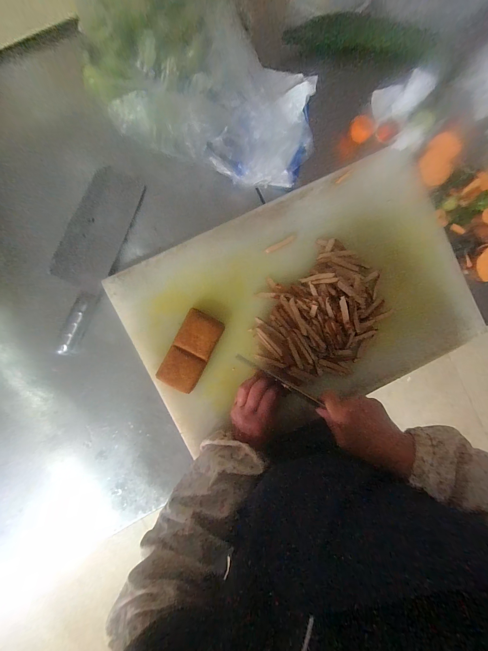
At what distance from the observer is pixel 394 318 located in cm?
43.2

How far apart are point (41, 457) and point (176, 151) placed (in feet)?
1.875

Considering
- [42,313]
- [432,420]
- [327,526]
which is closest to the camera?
[327,526]

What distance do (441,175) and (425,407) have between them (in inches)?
48.33

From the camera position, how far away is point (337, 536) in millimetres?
294

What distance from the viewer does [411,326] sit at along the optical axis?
0.440 m

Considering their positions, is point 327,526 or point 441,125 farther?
point 441,125

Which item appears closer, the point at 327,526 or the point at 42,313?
the point at 327,526

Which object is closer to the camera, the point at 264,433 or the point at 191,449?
the point at 264,433

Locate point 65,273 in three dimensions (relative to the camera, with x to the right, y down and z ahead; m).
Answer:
(-0.299, -0.087, 0.412)

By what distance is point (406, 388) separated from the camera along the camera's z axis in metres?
1.306

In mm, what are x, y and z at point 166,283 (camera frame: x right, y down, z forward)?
(-129, -69, 412)

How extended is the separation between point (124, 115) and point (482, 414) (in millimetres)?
1952

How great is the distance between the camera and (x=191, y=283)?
16.38 inches

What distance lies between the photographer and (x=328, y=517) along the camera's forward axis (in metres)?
0.307

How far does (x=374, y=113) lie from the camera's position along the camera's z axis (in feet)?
1.481

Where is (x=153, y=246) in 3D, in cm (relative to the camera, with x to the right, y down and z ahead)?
(-16.0, -13.8, 43.4)

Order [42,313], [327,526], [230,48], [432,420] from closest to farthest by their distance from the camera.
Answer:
1. [327,526]
2. [230,48]
3. [42,313]
4. [432,420]

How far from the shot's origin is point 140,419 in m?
0.439

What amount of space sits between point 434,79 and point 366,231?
29.0cm

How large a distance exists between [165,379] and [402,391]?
136.4 centimetres

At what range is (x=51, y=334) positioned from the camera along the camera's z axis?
1.393ft

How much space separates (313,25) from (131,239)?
0.486 m
